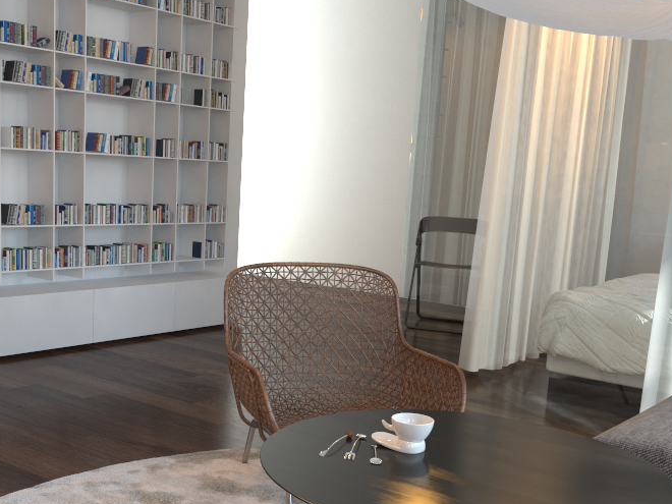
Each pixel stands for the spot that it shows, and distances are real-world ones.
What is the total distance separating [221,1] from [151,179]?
133cm

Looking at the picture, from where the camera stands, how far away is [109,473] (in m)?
2.94

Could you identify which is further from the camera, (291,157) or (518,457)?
(291,157)

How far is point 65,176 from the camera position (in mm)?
5120

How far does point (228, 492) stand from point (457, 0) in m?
2.23

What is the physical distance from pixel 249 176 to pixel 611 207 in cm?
572

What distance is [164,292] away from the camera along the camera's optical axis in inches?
214

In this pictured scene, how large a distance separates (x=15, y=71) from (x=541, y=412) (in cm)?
309

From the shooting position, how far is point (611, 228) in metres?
3.50

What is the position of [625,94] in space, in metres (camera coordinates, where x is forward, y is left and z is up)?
(3.47, -1.07, 0.58)

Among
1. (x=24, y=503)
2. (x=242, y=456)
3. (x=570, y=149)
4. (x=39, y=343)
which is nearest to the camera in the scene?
(x=24, y=503)

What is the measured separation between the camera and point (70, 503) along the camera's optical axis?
266cm

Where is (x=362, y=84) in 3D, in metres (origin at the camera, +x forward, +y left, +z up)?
(8.08, -0.23, 1.45)

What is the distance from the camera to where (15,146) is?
4683 mm

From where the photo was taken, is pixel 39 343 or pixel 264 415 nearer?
pixel 264 415

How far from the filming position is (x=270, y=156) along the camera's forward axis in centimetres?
872

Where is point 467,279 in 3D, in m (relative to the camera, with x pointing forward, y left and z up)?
(3.86, -0.56, -0.12)

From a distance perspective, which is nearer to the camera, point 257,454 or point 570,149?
point 257,454

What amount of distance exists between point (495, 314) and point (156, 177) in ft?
8.98

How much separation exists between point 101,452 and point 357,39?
5636mm

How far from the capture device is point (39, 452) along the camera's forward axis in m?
3.14

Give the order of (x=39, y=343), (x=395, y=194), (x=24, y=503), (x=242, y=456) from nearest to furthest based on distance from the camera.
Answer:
(x=24, y=503)
(x=242, y=456)
(x=39, y=343)
(x=395, y=194)

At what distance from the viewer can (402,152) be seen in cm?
787
